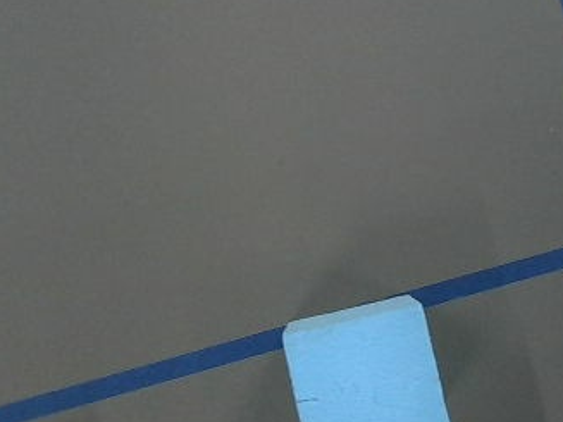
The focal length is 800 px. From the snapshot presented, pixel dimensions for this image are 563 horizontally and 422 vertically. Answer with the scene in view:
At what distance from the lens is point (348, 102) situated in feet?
1.296

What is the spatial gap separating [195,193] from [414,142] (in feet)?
0.362

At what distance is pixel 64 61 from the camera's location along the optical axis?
0.403 m

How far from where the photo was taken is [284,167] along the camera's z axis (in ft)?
1.295

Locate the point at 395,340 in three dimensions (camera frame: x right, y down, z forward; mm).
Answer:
(46, 53, 327)

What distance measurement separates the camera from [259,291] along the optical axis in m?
0.392

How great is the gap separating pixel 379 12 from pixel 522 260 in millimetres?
143

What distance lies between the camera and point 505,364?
0.383m

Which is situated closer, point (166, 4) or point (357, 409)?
point (357, 409)

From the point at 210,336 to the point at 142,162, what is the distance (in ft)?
0.297

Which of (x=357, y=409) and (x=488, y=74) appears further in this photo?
(x=488, y=74)

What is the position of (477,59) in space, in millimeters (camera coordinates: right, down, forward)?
(99, -77, 393)

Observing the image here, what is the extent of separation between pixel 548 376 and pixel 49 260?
9.69 inches

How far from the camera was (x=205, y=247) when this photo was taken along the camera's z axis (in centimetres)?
39.4

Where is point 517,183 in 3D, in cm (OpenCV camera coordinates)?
(11.7, -1.3, 38.8)

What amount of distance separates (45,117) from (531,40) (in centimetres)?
24.4

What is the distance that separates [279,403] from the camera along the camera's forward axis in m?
0.388

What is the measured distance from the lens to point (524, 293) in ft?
1.263

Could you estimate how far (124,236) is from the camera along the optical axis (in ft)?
1.301

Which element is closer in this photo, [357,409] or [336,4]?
[357,409]

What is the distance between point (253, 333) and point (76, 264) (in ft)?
0.298
